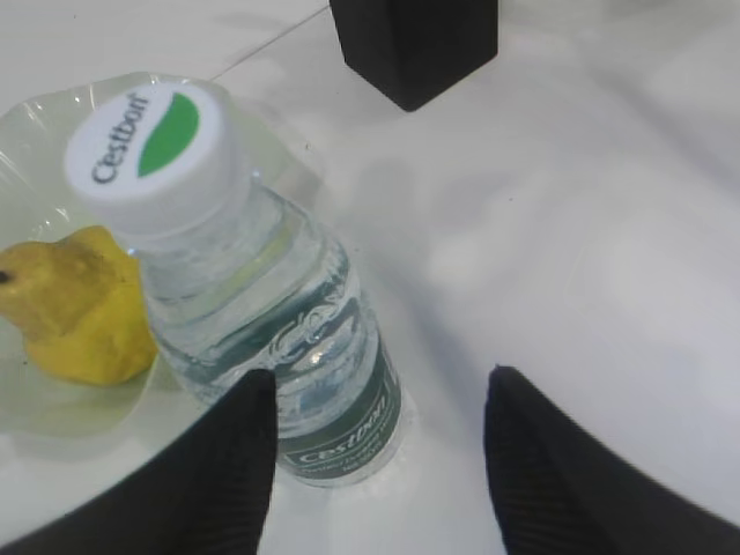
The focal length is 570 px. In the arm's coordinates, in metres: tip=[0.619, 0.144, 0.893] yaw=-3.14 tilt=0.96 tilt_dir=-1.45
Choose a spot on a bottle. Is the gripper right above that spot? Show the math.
Bottle: at (252, 288)
Where the gripper would land: (430, 514)
Gap right in the picture ≈ -0.028 m
Gap up in the picture ≈ 0.026 m
Picture right, in the arm's axes = (cos(yaw), sin(yaw)) = (cos(-3.14), sin(-3.14)) = (-1.000, -0.002)
Picture up, in the arm's axes = (-sin(yaw), cos(yaw)) = (0.002, -1.000)
Move = gap right × picture right + gap up × picture up = -0.028 × (-1.000, -0.002) + 0.026 × (0.002, -1.000) = (0.028, -0.026) m
Goal = tip + move = (0.619, 0.144) + (0.028, -0.026) = (0.647, 0.118) m
Length of the move = √(0.028² + (-0.026)²) = 0.038 m
Lined up (within 0.02 m)? 0.038 ≥ 0.02, so no
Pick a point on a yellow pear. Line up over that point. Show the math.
Yellow pear: at (71, 291)
Where the gripper would land: (430, 514)
Gap right in the picture ≈ -0.137 m
Gap up in the picture ≈ 0.075 m
Picture right, in the arm's axes = (cos(yaw), sin(yaw)) = (cos(-3.14), sin(-3.14)) = (-1.000, -0.002)
Picture up, in the arm's axes = (-sin(yaw), cos(yaw)) = (0.002, -1.000)
Move = gap right × picture right + gap up × picture up = -0.137 × (-1.000, -0.002) + 0.075 × (0.002, -1.000) = (0.137, -0.075) m
Goal = tip + move = (0.619, 0.144) + (0.137, -0.075) = (0.756, 0.069) m
Length of the move = √(0.137² + (-0.075)²) = 0.156 m
Lined up already (within 0.02 m)? 0.156 ≥ 0.02, so no
